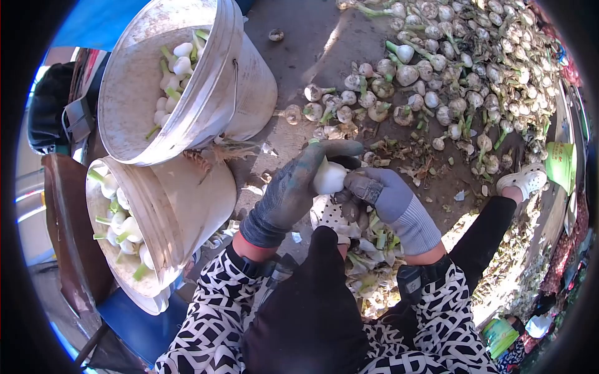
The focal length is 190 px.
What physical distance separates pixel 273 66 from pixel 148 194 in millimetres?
467

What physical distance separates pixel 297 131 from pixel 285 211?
1.138 ft

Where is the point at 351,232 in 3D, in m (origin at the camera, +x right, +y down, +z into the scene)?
(0.112, 0.129, 0.490)

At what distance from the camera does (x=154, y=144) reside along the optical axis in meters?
0.170

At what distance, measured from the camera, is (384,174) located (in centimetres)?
24.1

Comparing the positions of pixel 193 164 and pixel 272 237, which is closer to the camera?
pixel 272 237

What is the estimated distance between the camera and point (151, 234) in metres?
0.211

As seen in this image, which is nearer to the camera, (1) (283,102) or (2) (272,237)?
(2) (272,237)

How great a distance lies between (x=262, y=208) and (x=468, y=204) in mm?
694

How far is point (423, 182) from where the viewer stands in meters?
0.511

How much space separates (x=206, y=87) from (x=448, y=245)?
0.814 metres

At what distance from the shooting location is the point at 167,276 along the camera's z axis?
24.6cm

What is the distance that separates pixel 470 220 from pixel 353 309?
0.631 meters

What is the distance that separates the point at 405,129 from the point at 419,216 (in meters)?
0.360

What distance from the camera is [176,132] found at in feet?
0.611

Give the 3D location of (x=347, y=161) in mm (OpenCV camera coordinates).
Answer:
(53, -30, 257)

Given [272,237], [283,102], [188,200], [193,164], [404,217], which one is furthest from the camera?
[283,102]

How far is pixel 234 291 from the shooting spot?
26.3 cm

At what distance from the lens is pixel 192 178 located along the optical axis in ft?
1.171

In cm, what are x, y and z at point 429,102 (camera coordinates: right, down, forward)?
(34.1, -23.2, 43.0)

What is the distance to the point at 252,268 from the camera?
25.9 centimetres

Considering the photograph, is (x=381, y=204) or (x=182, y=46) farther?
(x=182, y=46)

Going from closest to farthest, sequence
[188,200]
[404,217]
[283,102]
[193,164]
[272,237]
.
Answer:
[404,217] < [272,237] < [188,200] < [193,164] < [283,102]
